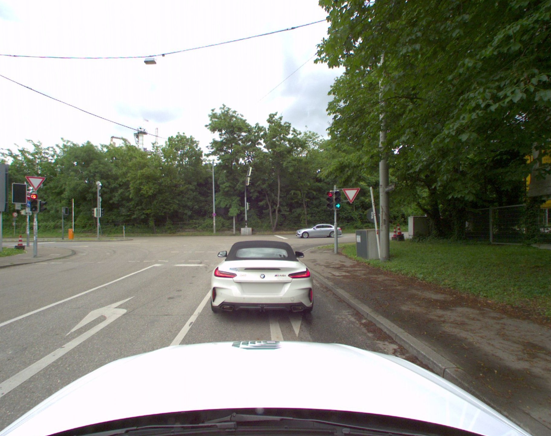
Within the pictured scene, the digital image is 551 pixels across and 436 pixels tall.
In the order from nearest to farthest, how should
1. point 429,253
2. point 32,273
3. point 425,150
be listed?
point 425,150 < point 32,273 < point 429,253

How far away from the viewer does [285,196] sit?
43418 mm

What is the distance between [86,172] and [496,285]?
4250cm

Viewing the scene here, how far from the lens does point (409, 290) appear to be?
6699 millimetres

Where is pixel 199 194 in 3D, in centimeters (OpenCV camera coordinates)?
(-1247, -382, 4666)

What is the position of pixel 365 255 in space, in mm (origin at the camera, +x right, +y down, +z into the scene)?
(3724, 1553, 12646)

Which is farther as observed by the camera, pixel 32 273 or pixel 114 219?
pixel 114 219

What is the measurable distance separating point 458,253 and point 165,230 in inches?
1404

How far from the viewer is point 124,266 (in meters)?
11.1

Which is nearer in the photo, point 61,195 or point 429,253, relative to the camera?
point 429,253

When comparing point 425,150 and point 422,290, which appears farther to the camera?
point 422,290

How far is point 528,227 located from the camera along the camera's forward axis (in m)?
13.7

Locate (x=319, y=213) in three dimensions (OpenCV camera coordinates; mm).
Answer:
(5996, -599, 42014)

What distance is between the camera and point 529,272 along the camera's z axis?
23.9 feet

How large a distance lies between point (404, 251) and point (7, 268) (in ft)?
54.7

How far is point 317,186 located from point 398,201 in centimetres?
2662

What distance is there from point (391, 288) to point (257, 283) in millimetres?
3728

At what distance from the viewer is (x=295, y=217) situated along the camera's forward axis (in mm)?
42037

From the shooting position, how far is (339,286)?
23.5 feet

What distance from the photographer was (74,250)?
60.2 feet

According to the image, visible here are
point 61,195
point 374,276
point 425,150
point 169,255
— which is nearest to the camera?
point 425,150

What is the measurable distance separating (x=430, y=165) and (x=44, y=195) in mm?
51917

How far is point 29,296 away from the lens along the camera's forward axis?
6233 mm
